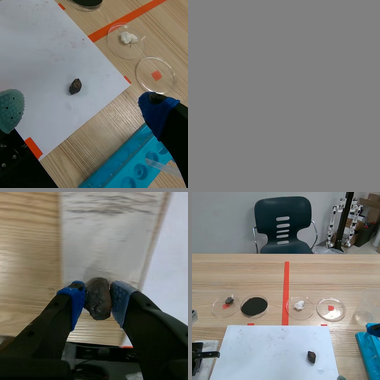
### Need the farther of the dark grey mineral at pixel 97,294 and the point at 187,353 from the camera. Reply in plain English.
Given the dark grey mineral at pixel 97,294 and the point at 187,353, the farther one from the lens is the dark grey mineral at pixel 97,294.

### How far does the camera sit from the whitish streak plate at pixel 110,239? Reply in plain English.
In camera coordinates, the whitish streak plate at pixel 110,239 has a depth of 10.8 cm.

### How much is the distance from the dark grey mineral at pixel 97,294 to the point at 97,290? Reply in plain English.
The straight-line distance between the dark grey mineral at pixel 97,294 and the point at 97,290 is 0.3 cm.

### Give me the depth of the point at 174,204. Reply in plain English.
The point at 174,204 has a depth from the camera of 10.0 cm.

